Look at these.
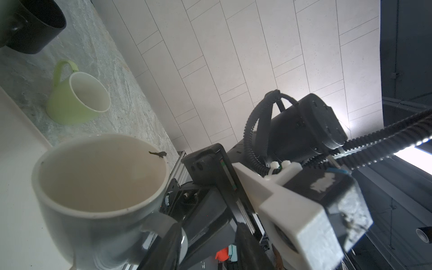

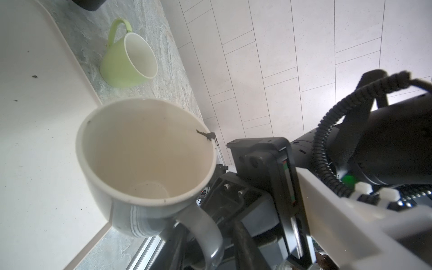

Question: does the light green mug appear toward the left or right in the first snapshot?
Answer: left

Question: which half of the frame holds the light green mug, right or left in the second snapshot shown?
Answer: left

